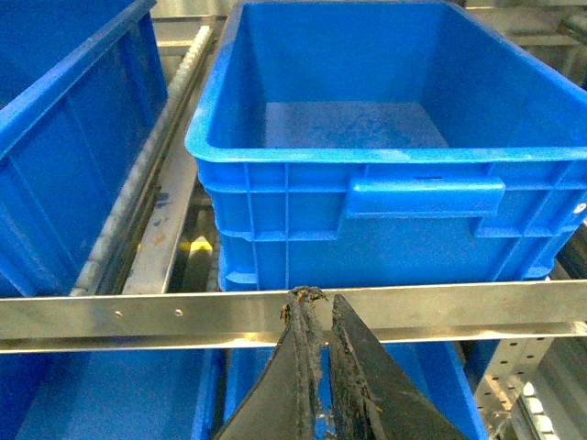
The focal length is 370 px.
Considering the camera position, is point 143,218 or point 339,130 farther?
point 339,130

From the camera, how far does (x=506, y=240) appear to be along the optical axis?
1.001 ft

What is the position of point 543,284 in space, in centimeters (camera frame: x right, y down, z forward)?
(22.4, 5.4, 32.5)

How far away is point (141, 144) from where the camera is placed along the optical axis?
563 mm

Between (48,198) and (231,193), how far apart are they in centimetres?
18.3

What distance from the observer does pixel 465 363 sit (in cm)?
71.2

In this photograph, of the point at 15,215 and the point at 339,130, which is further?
the point at 339,130

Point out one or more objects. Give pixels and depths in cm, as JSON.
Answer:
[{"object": "rail", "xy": [166, 316], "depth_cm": 33.8}]

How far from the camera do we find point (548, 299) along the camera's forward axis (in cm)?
33.8

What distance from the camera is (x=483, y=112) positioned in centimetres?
45.2

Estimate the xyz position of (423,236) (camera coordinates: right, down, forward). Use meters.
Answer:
(0.105, 0.010, 0.295)

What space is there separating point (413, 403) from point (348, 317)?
0.026 m

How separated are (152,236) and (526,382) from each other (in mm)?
702

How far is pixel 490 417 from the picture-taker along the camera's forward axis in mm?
740

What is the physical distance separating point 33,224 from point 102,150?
147mm

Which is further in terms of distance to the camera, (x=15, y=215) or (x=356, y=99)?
(x=356, y=99)

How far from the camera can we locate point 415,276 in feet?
1.111

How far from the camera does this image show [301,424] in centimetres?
5.9
